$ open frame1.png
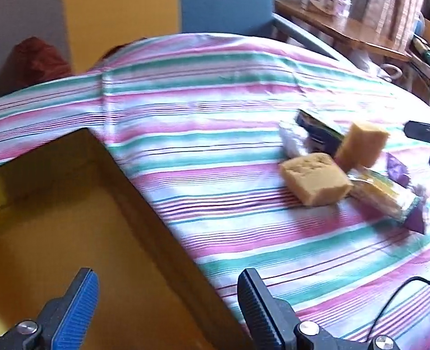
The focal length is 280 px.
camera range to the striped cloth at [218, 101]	17 inches
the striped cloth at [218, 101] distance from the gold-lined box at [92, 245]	12 inches
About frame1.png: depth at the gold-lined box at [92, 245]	9 inches
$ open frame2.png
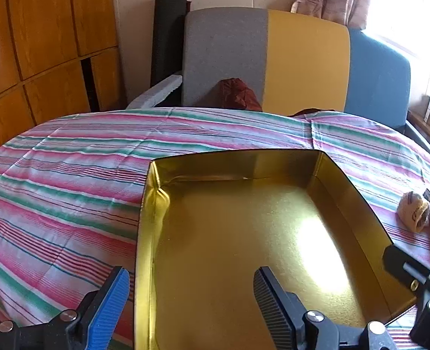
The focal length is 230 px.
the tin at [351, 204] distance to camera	11 inches
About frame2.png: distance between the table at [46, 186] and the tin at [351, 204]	20 inches
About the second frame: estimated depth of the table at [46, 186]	14 inches
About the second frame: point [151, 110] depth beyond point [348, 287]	15 inches
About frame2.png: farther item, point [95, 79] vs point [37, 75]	point [95, 79]
